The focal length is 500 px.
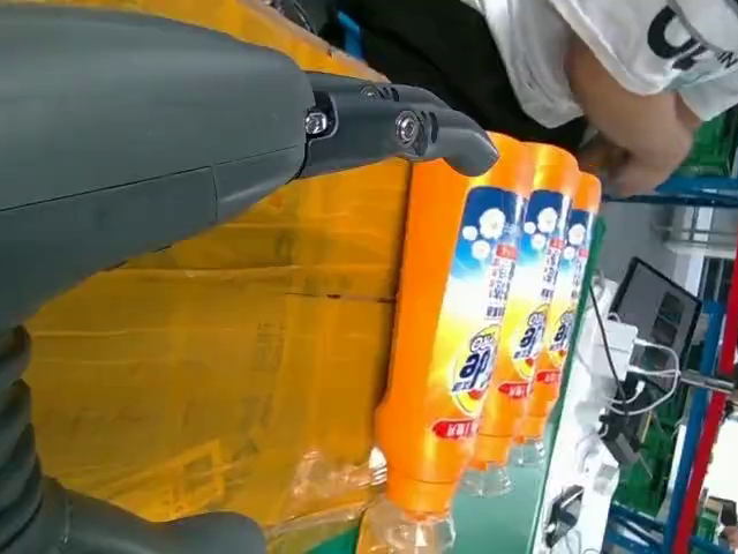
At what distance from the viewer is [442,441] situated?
345 mm

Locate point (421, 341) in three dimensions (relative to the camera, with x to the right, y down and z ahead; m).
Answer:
(0.036, 0.044, 0.341)

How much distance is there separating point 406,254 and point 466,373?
93mm

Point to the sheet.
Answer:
[215, 345]

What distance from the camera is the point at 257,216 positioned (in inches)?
10.47

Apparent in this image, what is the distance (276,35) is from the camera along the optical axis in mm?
257

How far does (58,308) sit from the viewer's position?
195 mm

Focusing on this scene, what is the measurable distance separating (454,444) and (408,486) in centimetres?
4.5

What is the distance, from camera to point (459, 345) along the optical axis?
0.339m

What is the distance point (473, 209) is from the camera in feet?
1.076

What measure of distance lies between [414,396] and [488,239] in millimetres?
119

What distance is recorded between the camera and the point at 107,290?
0.209 metres

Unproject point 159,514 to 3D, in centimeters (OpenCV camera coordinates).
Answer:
(-10.5, 11.9, 24.4)

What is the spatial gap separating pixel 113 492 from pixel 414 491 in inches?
8.04

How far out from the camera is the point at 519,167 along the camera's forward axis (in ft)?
1.102
